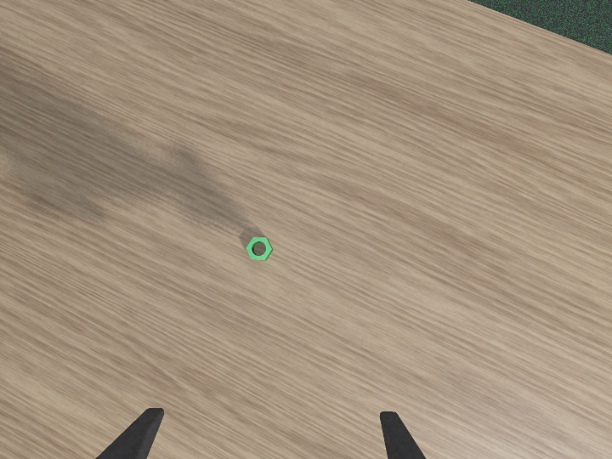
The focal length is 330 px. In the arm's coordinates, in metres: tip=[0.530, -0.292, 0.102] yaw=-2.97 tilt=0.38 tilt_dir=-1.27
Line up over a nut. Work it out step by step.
Nut: pixel (252, 248)
Where the gripper would land: (291, 355)
Offset right in the picture ≈ -0.023 m
Offset up in the picture ≈ 0.060 m
Picture right, in the arm's axes = (cos(yaw), sin(yaw)) = (cos(-2.97), sin(-2.97)) = (-0.985, -0.171)
Picture up, in the arm's axes = (-sin(yaw), cos(yaw)) = (0.171, -0.985)
Move = offset right · picture right + offset up · picture up = -0.023 · (-0.985, -0.171) + 0.060 · (0.171, -0.985) = (0.033, -0.055) m
Target = tip + move = (0.530, -0.292) + (0.033, -0.055) = (0.563, -0.347) m
Distance to move = √(0.033² + (-0.055)²) = 0.064 m
Lined up already (within 0.02 m)? 0.064 ≥ 0.02, so no
